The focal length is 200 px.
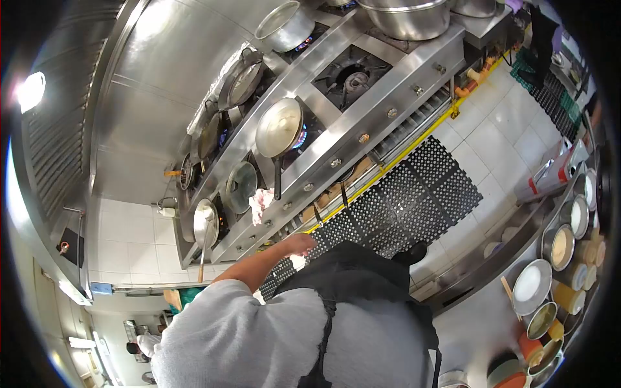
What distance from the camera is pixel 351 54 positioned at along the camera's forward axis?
2.553ft

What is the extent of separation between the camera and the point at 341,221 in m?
1.547

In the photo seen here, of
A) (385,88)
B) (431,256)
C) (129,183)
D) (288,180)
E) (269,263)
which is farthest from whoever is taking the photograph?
(129,183)

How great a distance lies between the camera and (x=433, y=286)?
33.65 inches

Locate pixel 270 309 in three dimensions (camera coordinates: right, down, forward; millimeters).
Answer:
(-45, 138, 197)

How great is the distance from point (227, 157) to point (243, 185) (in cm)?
31.9

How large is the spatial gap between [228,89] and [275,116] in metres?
0.461

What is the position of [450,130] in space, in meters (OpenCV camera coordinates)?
(1.010, -0.424, 1.113)

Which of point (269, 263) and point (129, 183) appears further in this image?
point (129, 183)

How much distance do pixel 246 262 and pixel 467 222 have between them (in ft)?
4.310

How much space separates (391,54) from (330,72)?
35.2 cm

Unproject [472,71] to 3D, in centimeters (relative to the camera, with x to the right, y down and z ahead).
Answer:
(115.5, -83.4, 84.8)

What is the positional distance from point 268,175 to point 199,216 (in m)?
0.635

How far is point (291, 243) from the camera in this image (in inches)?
23.65

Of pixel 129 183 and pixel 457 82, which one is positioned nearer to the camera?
pixel 457 82

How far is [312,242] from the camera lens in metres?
0.702

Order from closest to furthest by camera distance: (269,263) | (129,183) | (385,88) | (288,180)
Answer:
(269,263), (385,88), (288,180), (129,183)

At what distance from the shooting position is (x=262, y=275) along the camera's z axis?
44.3cm

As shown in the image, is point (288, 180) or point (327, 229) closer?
point (288, 180)

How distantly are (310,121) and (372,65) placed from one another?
392mm

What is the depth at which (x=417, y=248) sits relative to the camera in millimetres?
1153

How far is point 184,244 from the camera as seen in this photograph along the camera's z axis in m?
1.630

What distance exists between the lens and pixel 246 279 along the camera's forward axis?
15.33 inches
